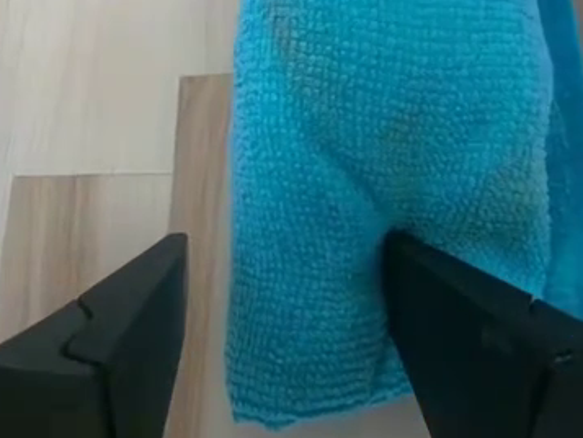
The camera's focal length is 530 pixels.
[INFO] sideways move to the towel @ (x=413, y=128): 2.2 centimeters right
